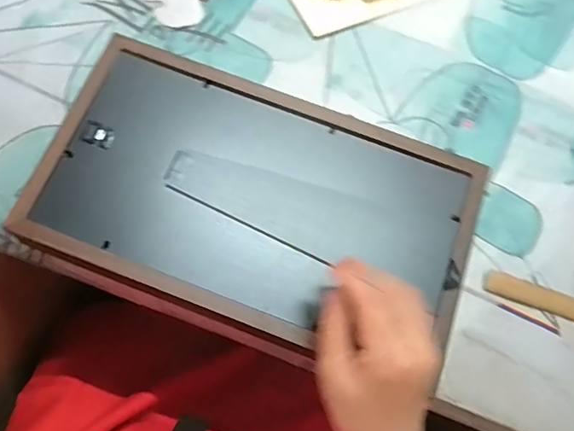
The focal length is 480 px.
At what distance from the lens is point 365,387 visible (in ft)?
0.984

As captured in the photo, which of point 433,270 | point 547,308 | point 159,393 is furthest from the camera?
point 159,393

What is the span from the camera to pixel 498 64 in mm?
537

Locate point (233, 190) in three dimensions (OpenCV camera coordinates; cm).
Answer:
(-4.5, -2.0, 39.7)

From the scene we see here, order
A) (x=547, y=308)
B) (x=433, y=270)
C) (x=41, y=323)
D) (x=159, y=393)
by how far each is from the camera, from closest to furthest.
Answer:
(x=433, y=270) → (x=547, y=308) → (x=159, y=393) → (x=41, y=323)

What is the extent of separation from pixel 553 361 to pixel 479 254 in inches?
4.12

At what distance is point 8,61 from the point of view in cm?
46.0

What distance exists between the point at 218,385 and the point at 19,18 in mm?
434

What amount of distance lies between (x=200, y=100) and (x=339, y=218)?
6.29 inches

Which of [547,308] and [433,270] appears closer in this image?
[433,270]

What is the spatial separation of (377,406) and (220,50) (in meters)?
0.368

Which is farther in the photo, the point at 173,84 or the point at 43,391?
the point at 43,391

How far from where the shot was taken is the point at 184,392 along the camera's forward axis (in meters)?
0.503

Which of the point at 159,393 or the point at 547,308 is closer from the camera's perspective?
the point at 547,308

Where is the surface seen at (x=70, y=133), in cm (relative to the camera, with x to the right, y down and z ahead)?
(-18.1, -6.8, 39.0)

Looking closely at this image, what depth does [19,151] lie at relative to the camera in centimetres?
42.5

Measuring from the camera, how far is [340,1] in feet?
1.765

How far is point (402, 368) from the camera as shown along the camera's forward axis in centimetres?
28.7

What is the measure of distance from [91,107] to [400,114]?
29.2 centimetres

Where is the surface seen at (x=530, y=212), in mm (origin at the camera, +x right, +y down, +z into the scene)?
(223, -2, 476)

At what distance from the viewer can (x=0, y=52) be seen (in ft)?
1.513

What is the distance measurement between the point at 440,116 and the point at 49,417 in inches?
20.00

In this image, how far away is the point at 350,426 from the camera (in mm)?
307
